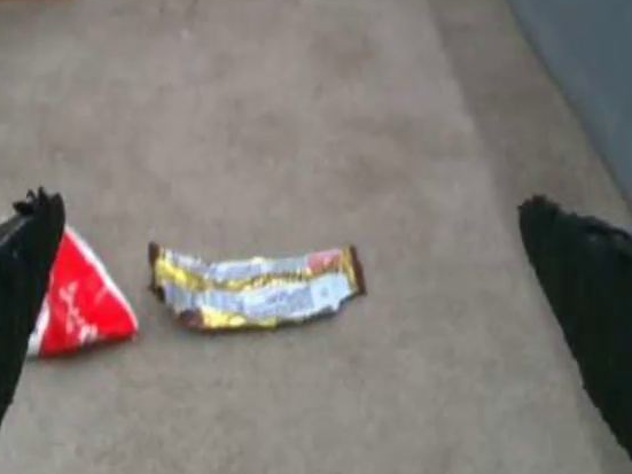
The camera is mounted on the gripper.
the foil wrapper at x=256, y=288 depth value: 20.3 inches
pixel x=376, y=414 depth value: 17.6 inches
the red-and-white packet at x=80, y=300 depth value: 18.8 inches
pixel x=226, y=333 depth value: 19.4 inches
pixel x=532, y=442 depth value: 17.2 inches
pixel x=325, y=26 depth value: 36.1 inches
